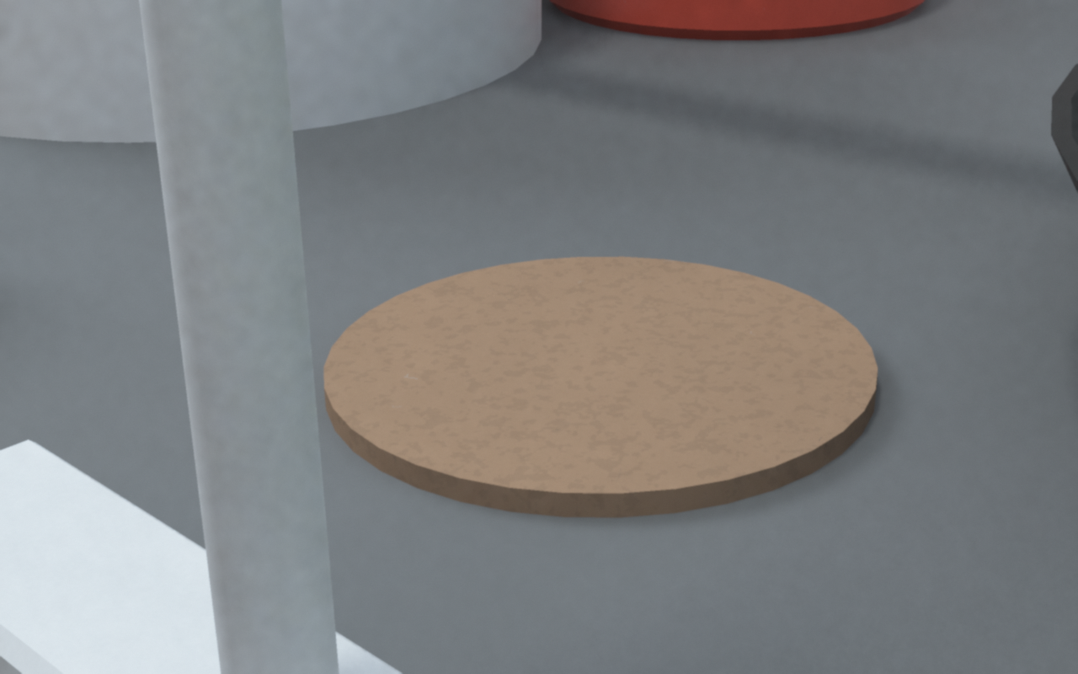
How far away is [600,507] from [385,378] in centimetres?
5.2

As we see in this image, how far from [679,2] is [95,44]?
17.0 cm

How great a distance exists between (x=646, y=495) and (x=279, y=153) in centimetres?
10.3

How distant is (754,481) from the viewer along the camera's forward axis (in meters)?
0.242

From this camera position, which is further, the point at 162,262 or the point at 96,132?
the point at 96,132

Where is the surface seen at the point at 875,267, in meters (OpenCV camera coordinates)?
(0.065, -0.013, 0.323)

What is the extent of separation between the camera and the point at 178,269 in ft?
0.506

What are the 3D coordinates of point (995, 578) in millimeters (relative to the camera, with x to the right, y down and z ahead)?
(61, 32, 222)

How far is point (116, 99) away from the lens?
1.321ft

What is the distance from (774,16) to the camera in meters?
0.478

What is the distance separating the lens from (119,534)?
214 mm

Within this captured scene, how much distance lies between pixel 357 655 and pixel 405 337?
0.347 feet

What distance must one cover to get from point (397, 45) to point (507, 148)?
46 millimetres

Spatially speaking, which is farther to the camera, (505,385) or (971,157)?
(971,157)

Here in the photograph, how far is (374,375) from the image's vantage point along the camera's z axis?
10.80 inches

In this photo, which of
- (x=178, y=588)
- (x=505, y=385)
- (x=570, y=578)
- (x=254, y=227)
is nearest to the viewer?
(x=254, y=227)

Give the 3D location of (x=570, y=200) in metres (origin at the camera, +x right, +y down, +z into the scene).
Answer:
(0.007, -0.030, 0.362)

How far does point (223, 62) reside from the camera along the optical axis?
14.4 centimetres

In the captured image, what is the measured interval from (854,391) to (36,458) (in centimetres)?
12.5

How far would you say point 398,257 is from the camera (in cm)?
33.4

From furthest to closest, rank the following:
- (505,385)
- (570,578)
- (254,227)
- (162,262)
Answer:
(162,262) → (505,385) → (570,578) → (254,227)

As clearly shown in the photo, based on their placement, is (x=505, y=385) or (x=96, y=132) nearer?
(x=505, y=385)

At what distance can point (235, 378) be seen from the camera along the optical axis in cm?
15.6
